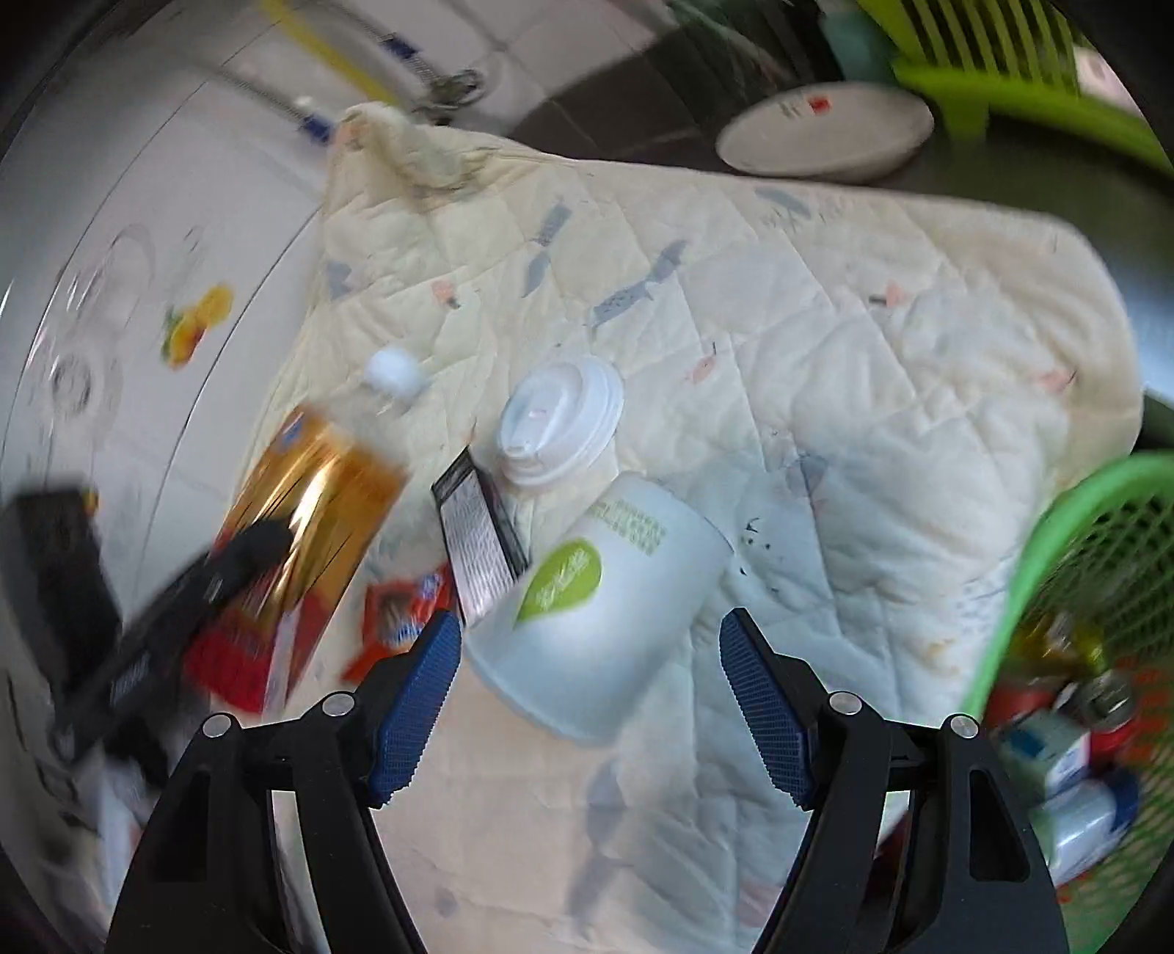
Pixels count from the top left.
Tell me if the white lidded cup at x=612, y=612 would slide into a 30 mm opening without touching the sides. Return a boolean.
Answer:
False
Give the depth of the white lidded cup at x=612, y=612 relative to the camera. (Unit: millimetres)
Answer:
Roughly 138 mm.
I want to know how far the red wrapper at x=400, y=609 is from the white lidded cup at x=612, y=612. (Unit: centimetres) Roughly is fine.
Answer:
Roughly 21 cm.
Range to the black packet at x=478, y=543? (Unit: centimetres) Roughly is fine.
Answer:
Roughly 25 cm.
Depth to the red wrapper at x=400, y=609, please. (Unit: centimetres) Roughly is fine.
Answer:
Roughly 29 cm.
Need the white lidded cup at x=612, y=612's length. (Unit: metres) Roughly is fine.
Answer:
Roughly 0.08 m.
